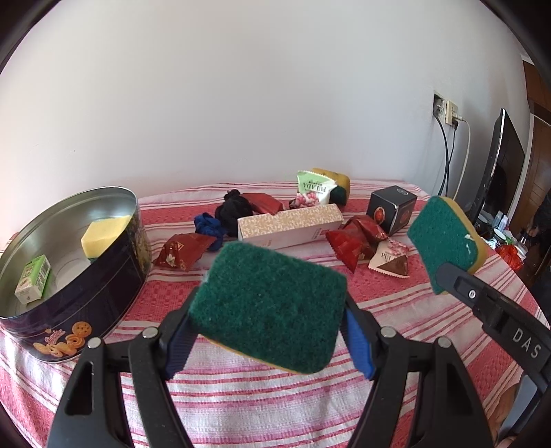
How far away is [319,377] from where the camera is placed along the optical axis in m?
0.128

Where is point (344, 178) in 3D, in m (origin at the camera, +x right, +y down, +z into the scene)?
(0.120, -0.090, 0.311)

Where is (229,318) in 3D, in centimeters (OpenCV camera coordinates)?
(-1.7, 3.6, 8.5)

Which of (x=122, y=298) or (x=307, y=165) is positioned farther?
(x=307, y=165)

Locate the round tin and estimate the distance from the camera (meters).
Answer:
(114, 276), 0.144 meters

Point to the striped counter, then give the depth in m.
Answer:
[241,407], 0.108 m

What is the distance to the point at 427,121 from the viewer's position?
1.401 feet

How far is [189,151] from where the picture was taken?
0.347 m

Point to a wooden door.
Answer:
[541,145]

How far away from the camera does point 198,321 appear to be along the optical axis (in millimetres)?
84

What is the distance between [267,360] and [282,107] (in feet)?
1.304

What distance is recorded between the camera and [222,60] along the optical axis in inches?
10.35

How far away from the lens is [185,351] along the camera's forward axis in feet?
0.258

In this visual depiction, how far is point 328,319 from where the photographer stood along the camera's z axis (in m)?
0.087

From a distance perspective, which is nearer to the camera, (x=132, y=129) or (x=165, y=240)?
(x=165, y=240)

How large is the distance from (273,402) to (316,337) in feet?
0.264

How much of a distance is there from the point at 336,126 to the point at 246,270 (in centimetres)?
41.4

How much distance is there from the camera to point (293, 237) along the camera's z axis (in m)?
0.239

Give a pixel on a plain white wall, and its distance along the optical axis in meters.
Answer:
(241, 103), 0.322 meters

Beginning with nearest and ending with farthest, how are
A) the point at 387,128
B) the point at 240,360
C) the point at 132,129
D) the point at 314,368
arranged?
the point at 314,368
the point at 240,360
the point at 132,129
the point at 387,128

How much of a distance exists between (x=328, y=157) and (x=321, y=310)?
412 millimetres
